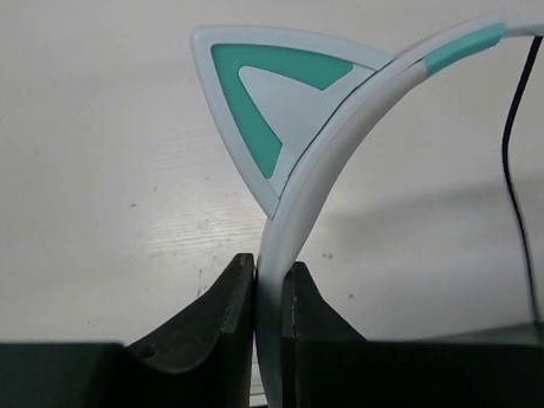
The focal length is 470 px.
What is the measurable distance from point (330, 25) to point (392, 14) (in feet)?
0.185

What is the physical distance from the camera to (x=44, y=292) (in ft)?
1.487

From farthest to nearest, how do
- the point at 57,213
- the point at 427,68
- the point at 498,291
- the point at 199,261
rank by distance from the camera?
the point at 57,213 > the point at 199,261 > the point at 498,291 > the point at 427,68

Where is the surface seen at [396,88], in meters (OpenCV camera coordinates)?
(0.033, -0.030, 0.121)

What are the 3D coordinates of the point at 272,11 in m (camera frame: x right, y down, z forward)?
(0.001, -0.182, 0.442)

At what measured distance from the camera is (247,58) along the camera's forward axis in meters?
0.123

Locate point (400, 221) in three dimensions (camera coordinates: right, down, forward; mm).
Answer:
(113, 16, 404)

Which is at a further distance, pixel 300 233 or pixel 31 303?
pixel 31 303

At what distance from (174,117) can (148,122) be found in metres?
0.026

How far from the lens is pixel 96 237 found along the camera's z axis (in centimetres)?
45.0

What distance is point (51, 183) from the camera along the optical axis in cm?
46.3

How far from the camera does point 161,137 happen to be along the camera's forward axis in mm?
448

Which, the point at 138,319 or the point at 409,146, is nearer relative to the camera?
the point at 409,146

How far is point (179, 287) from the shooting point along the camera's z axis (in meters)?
0.432

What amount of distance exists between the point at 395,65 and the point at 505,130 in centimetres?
32.7

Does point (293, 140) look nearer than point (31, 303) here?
Yes

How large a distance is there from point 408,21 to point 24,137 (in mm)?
388

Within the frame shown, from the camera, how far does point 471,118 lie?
402mm

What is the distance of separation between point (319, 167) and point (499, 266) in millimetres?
323

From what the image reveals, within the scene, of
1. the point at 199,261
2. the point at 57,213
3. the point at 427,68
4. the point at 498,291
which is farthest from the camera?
the point at 57,213

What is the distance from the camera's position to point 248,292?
0.113 meters

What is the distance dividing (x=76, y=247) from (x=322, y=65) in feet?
1.296

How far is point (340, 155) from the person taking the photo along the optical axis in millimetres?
128
